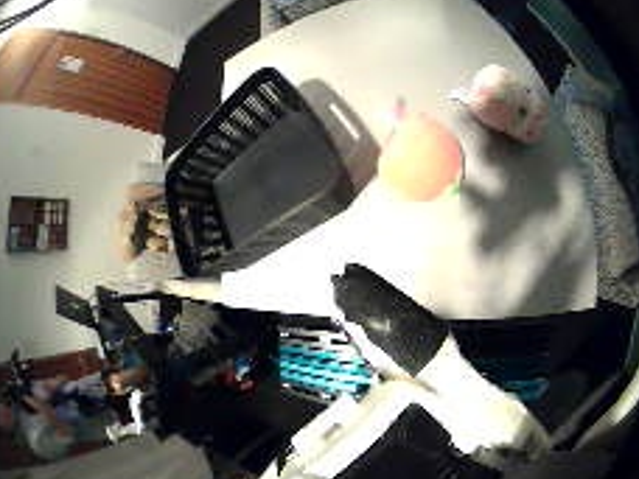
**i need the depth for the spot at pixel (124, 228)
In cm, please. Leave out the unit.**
70.1

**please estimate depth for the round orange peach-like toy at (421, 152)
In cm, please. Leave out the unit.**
24.9

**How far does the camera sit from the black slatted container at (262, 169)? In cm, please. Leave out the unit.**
46.1

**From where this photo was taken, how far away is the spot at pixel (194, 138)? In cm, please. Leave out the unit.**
37.9

